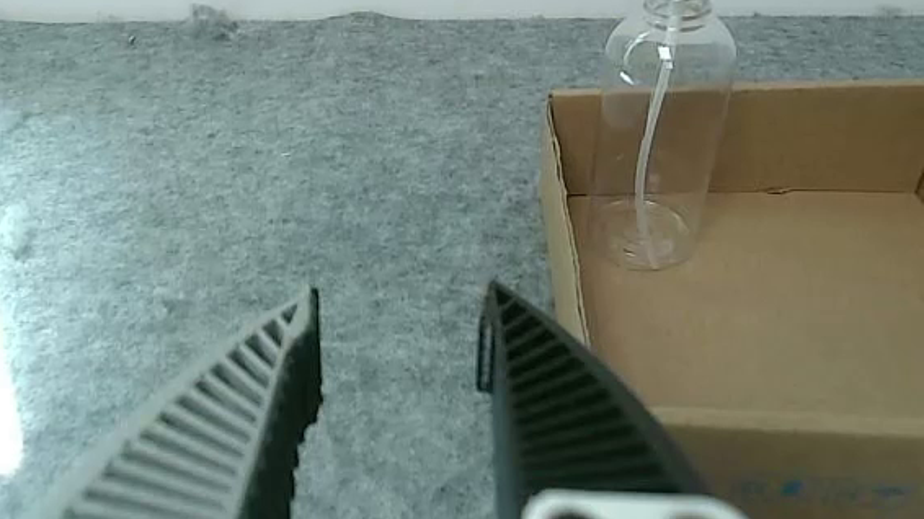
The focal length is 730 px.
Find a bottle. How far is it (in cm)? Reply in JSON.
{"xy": [668, 69], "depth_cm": 27.2}
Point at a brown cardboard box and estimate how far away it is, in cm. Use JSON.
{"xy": [772, 350], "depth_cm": 28.6}
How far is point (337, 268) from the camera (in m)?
0.338
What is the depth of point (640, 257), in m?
0.323
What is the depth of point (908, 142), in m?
0.333
